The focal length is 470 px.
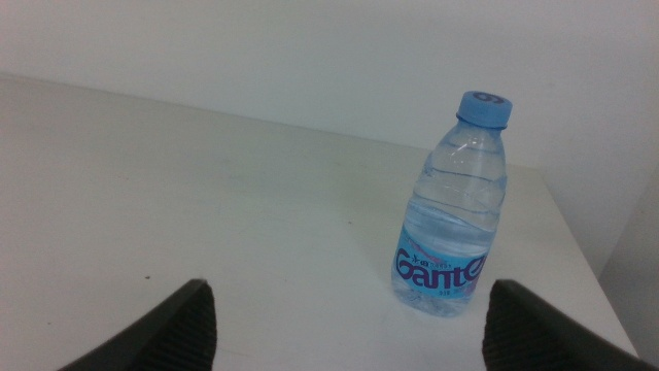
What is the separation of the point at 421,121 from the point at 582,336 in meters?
0.563

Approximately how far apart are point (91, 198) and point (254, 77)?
0.936ft

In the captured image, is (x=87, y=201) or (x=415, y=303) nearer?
(x=415, y=303)

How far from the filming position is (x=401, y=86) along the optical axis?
2.013ft

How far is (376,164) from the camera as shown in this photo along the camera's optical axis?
58.4cm

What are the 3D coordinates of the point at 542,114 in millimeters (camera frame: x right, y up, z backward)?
(275, 90, -606)

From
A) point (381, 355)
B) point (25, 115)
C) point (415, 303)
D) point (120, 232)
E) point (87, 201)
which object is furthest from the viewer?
point (25, 115)

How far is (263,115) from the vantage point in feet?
2.164

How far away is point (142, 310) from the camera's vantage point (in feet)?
1.055

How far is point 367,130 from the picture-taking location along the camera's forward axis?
25.56 inches

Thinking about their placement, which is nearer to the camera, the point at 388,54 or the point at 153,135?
the point at 153,135

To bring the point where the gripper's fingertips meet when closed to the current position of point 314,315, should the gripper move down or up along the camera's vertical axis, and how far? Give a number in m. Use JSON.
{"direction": "down", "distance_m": 0.064}

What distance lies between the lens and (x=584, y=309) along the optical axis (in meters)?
0.387

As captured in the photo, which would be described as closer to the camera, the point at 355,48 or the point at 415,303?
the point at 415,303

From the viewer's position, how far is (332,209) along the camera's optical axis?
470mm

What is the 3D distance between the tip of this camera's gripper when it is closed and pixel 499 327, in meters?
0.035

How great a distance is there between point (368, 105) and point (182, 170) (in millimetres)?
266

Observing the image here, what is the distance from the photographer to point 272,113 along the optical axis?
65.6 cm

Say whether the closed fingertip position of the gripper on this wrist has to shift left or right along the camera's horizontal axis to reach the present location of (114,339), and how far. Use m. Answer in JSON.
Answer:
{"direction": "left", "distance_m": 0.045}

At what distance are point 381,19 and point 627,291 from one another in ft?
1.610

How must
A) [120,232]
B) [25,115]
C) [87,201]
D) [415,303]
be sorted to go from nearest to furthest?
[415,303], [120,232], [87,201], [25,115]

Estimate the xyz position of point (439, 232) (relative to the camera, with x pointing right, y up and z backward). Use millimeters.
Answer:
(76, -33, -321)

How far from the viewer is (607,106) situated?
0.589 metres

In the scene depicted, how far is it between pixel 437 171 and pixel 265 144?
0.308m

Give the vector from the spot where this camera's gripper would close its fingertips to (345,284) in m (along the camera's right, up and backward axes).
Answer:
(0.006, -0.049, -0.255)

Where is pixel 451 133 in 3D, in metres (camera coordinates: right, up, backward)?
(0.082, 0.034, -0.315)

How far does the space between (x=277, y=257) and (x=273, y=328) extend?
0.259 feet
